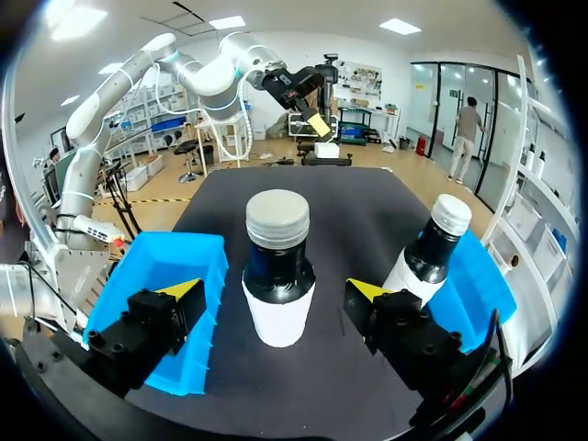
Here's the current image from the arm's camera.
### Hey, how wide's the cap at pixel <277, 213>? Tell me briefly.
36 mm

